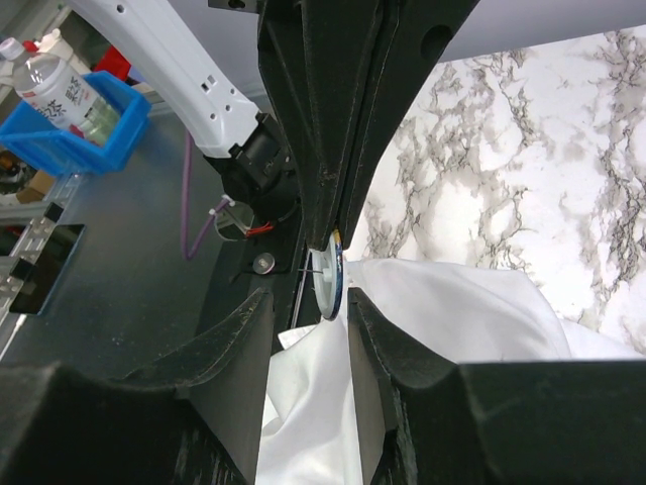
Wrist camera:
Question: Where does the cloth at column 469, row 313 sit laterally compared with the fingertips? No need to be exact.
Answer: Maybe 11 centimetres to the right.

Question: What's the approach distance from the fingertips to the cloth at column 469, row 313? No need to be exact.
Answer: Close to 6 centimetres.

